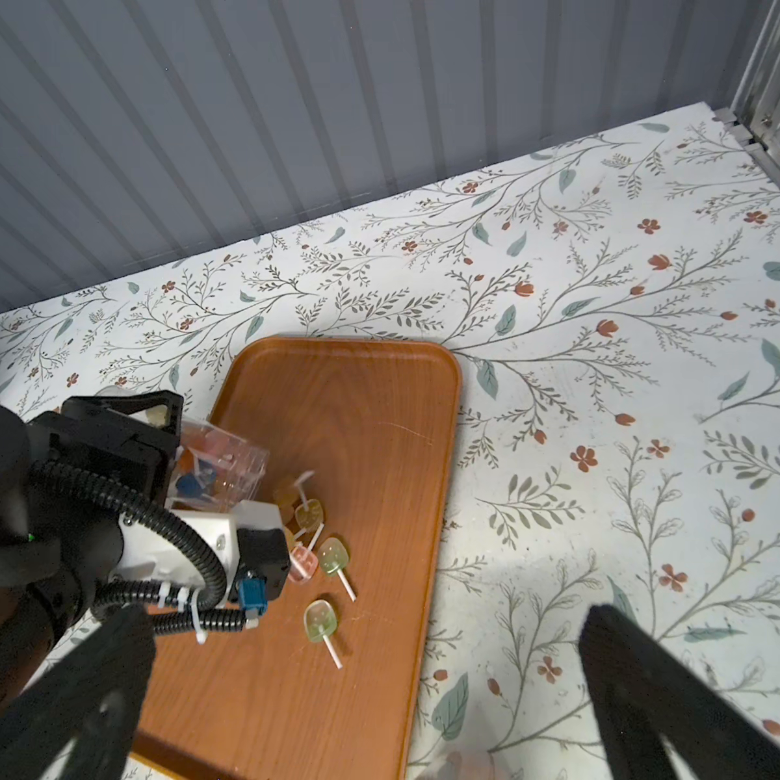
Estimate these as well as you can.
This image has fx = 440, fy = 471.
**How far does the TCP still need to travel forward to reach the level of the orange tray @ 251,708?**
~4.0 inches

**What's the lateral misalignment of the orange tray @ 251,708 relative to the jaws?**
left by 3.1 inches

